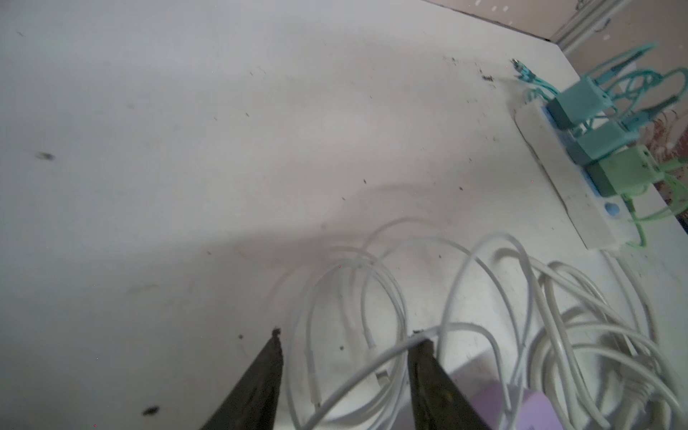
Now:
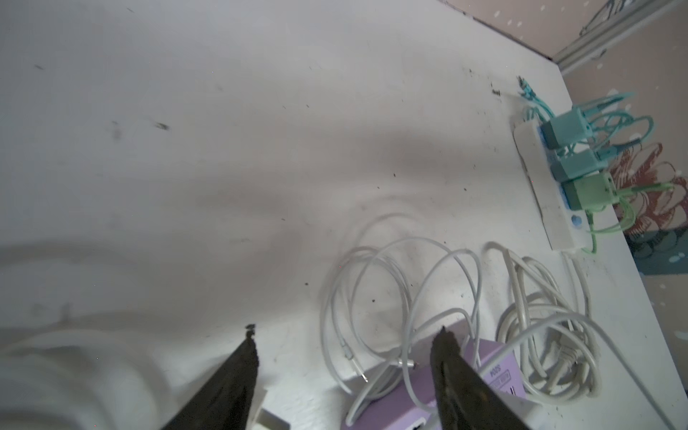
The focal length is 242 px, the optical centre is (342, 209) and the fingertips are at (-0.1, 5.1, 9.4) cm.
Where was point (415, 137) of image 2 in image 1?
[389, 135]
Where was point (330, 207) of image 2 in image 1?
[276, 229]
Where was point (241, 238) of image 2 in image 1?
[145, 284]
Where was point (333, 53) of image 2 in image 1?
[280, 56]
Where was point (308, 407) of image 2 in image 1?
out of view
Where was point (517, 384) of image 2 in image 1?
out of view
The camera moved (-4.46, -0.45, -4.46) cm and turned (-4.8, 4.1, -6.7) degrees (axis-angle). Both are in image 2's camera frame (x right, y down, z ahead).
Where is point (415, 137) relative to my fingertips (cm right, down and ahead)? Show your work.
In image 1: (389, 135)
Lens distortion: small
Without the rotation = (389, 135) rotated by (4.8, -4.1, 6.7) degrees = (382, 118)
Shift in x = 382 - 415 = -33 px
Pixels from centre = 382 - 342 = 40 px
Depth = (focal length * move right - pixels from centre * move ahead) / shift = (242 * (-4.46) - 40 * (-4.46)) / (-33) = (-1079.32 - (-178.4)) / (-33) = -900.92 / (-33) = 27.3 cm
Right of the camera ~ 8.2 cm
Down from the camera ~ -7.7 cm
From the fingertips = (right, down, depth) - fingertips = (8.2, -7.7, 27.3) - (-0.1, 5.1, 9.4) = (8.3, -12.8, 17.9) cm
Would the fingertips close on that exact spot? no
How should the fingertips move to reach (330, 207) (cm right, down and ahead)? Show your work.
In image 1: (276, 229)
Lens distortion: small
Without the rotation = (276, 229) rotated by (4.8, -4.1, 6.7) degrees = (256, 200)
Shift in x = 256 - 330 = -74 px
Pixels from centre = 256 - 342 = -86 px
Depth = (focal length * move right - pixels from centre * move ahead) / shift = (242 * (-4.46) - (-86) * (-4.46)) / (-74) = (-1079.32 - 383.56) / (-74) = -1462.88 / (-74) = 19.8 cm
Right of the camera = (x - centre x) * depth / focal length = (330 - 342) * 19.8 / 242 = -1.0 cm
Down from the camera = (y - centre y) * depth / focal length = (207 - 209) * 19.8 / 242 = -0.2 cm
From the fingertips = (right, down, depth) - fingertips = (-1.0, -0.2, 19.8) - (-0.1, 5.1, 9.4) = (-0.9, -5.3, 10.4) cm
Would the fingertips close on that exact spot? no
